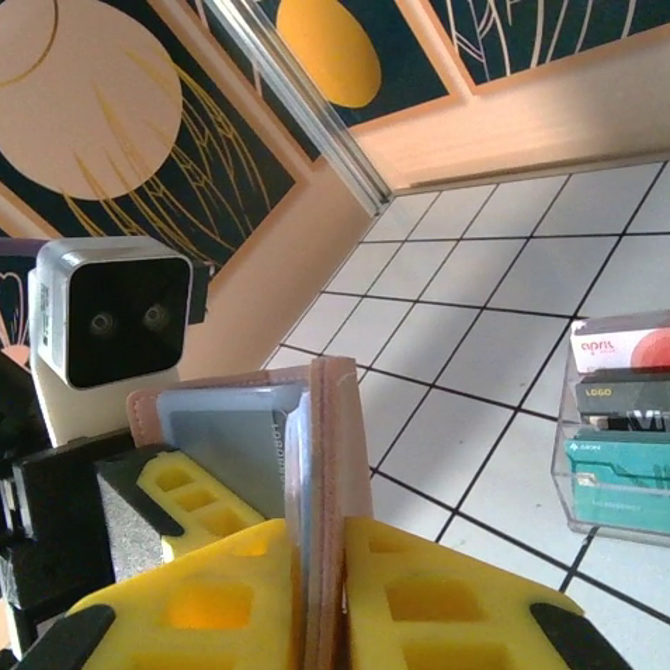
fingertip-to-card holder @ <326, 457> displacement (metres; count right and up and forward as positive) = 0.001, 0.022, -0.003
